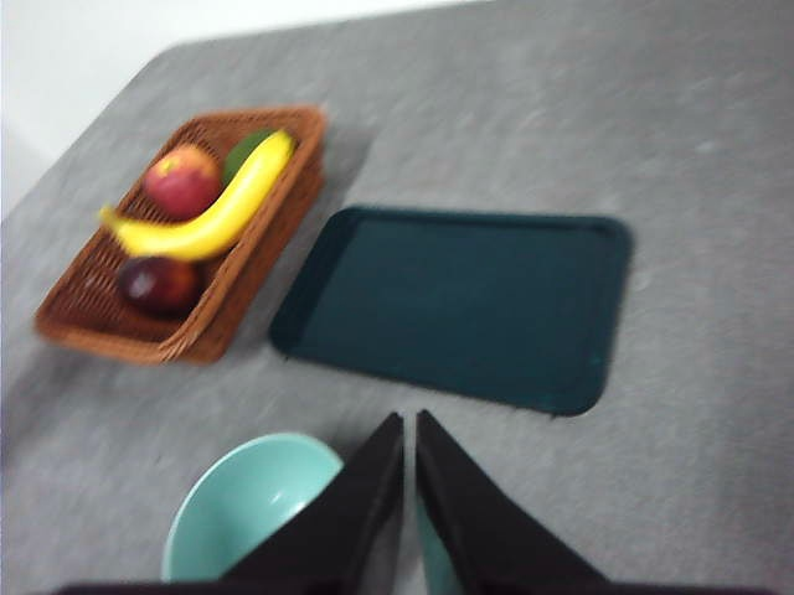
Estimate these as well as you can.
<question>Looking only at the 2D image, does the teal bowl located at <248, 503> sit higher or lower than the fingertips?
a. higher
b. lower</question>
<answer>b. lower</answer>
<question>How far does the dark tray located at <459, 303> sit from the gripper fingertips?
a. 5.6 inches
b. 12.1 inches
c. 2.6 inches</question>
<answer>b. 12.1 inches</answer>
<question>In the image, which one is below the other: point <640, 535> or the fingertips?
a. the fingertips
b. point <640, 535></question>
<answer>b. point <640, 535></answer>
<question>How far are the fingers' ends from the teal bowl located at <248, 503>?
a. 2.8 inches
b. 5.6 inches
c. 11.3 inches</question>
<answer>c. 11.3 inches</answer>
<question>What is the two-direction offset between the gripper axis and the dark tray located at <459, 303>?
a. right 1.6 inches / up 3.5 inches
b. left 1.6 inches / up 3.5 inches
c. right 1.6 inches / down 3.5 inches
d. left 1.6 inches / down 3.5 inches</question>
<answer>c. right 1.6 inches / down 3.5 inches</answer>
